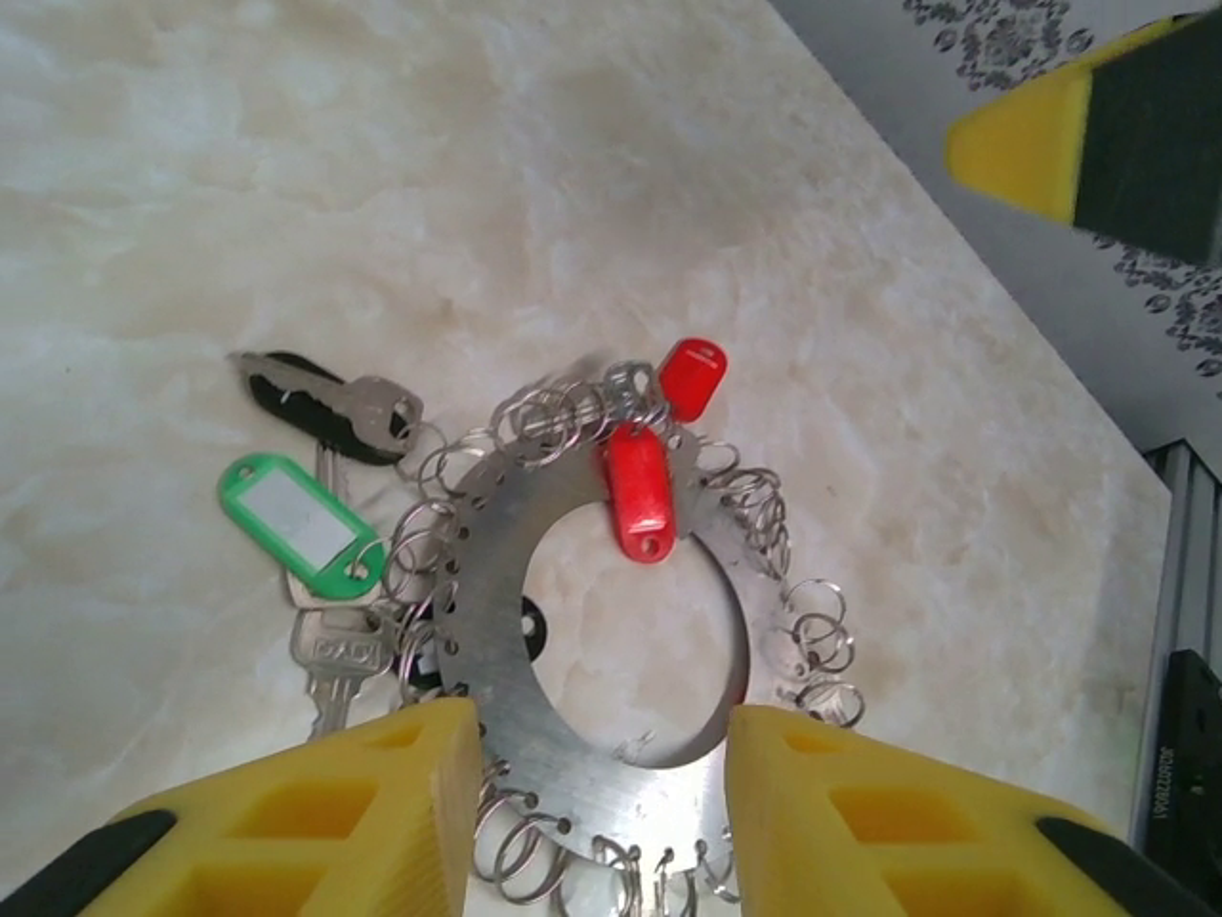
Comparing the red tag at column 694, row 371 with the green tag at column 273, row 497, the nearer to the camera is the green tag.
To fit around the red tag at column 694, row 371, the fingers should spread 2 cm.
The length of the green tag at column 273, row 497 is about 5 cm.
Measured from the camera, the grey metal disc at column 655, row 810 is 21 cm away.
